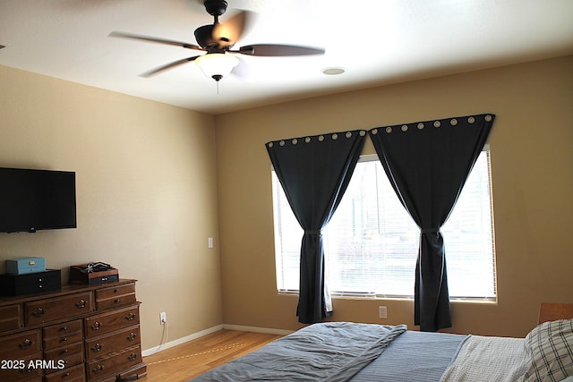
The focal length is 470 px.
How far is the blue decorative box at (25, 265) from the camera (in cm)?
357.6
